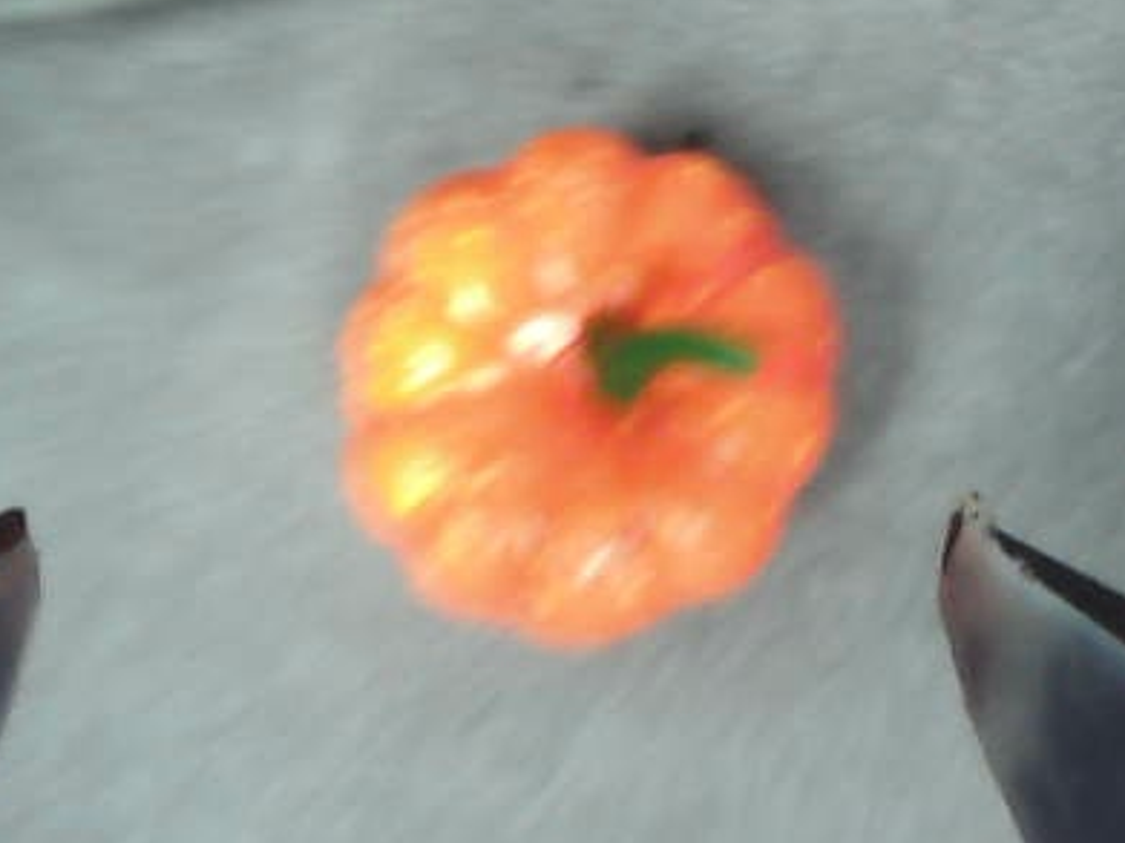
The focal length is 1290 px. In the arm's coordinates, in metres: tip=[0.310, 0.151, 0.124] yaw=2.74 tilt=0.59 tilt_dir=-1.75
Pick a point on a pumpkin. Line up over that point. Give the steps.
Pumpkin: at (588, 381)
Where the gripper would land: (548, 550)
Gap right in the picture ≈ 0.007 m
Gap up in the picture ≈ 0.026 m
Picture right, in the arm's axes = (cos(yaw), sin(yaw)) = (cos(2.74), sin(2.74)) = (-0.920, 0.391)
Picture up, in the arm's axes = (-sin(yaw), cos(yaw)) = (-0.391, -0.920)
Move = gap right · picture right + gap up · picture up = 0.007 · (-0.920, 0.391) + 0.026 · (-0.391, -0.920) = (-0.017, -0.021) m
New position = tip + move = (0.310, 0.151) + (-0.017, -0.021) = (0.293, 0.130) m
Length of the move = √((-0.017)² + (-0.021)²) = 0.027 m
Lined up before moving (within 0.02 m)? 0.027 ≥ 0.02, so no
